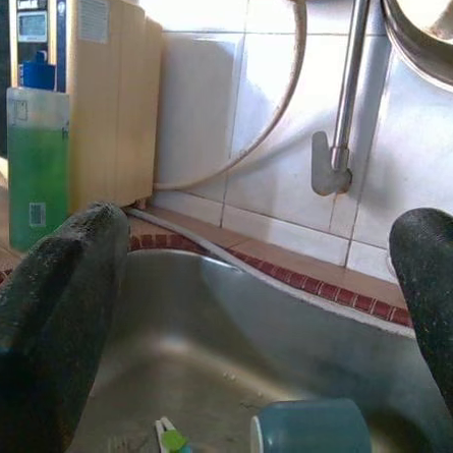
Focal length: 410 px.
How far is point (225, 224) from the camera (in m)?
0.615
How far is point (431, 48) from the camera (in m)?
0.388
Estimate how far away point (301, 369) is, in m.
0.470
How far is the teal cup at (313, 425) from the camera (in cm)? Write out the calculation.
Physical size: about 10.6 cm
Opposite edges: (250, 425), (366, 425)
Size in the image = 366 - 250 = 116 px
Distance = focal length * physical size / size in the image = 410 * 10.6 / 116 = 37.5 cm
